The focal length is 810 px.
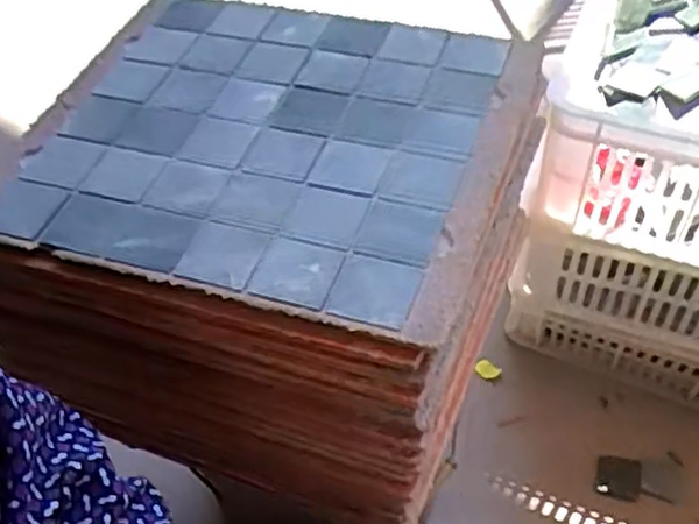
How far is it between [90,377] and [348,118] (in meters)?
0.27

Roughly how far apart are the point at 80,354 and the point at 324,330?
0.643ft

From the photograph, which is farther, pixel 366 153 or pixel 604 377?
pixel 604 377

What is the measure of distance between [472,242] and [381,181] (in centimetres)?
8.1

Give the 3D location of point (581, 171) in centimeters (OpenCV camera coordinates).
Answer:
(21.7, -8.4, 76.1)

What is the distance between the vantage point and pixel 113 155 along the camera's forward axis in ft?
1.88

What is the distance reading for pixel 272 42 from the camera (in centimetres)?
63.9

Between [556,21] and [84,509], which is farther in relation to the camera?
[556,21]

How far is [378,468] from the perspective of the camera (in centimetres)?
54.5

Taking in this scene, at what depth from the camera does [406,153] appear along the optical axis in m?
0.58

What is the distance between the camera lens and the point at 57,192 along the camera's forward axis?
55.7cm

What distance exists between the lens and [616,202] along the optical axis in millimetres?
772

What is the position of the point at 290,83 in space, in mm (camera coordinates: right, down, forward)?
(-45, -136, 616)

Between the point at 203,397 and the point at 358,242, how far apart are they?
0.16m

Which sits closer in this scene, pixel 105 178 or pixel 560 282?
pixel 105 178

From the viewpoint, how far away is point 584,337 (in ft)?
3.24

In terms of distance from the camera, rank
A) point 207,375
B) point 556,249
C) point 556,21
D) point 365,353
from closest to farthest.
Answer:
point 365,353 → point 207,375 → point 556,249 → point 556,21

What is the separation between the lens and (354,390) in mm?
509

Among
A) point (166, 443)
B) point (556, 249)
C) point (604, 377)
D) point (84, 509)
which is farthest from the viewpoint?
point (604, 377)

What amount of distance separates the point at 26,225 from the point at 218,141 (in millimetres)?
144

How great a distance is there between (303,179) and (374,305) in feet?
0.40

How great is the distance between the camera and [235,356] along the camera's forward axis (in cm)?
52.8

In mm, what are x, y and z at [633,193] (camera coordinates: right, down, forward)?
(265, -63, 760)
